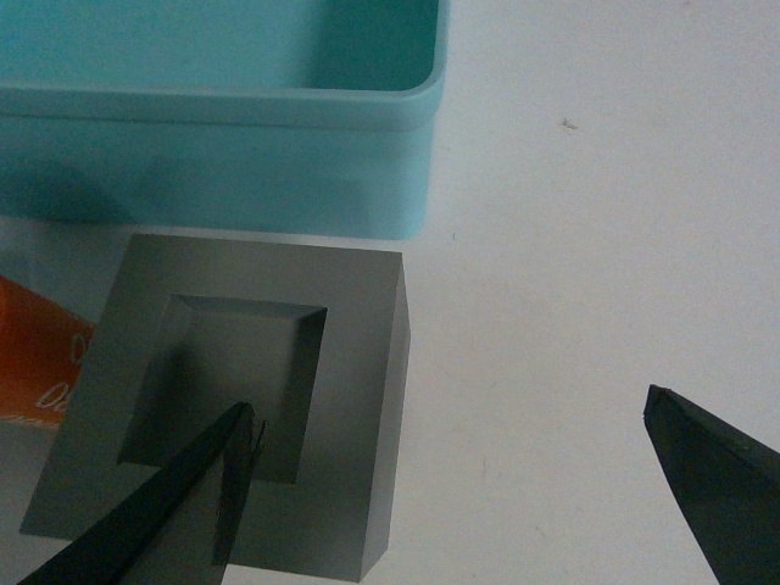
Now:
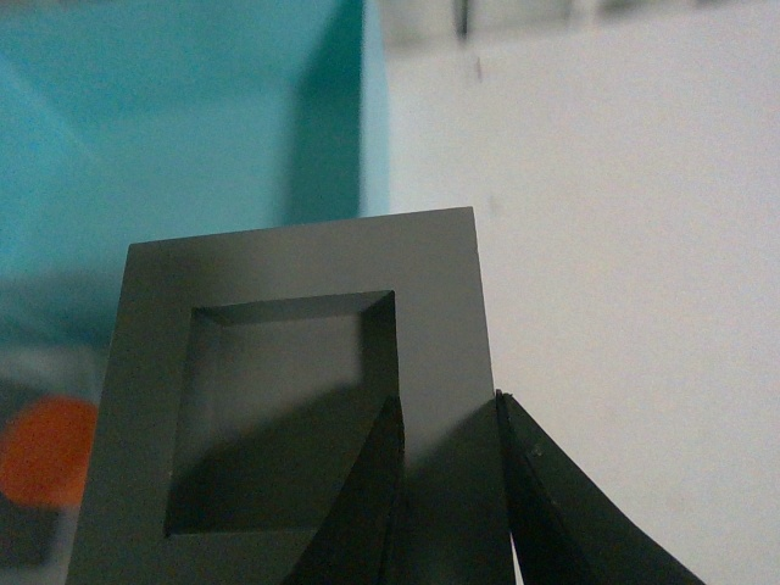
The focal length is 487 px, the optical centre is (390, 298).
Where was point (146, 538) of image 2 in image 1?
on the gripper
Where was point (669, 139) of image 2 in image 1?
out of view
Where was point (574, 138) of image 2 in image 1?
[677, 65]
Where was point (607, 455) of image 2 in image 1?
hidden
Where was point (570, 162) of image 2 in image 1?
[668, 93]
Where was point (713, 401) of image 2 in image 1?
out of view
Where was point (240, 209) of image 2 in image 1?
[253, 68]
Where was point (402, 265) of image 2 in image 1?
moved
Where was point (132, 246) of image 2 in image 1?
moved
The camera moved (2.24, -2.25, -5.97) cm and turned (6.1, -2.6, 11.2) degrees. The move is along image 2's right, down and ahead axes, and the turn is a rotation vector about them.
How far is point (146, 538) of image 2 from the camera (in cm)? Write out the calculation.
Match in image 1: it moves with the camera, so can't triangulate
Depth by eye ≈ 9.0 cm
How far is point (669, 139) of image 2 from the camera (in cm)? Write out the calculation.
Match in image 1: out of view, so can't triangulate
Depth by eye ≈ 33.9 cm
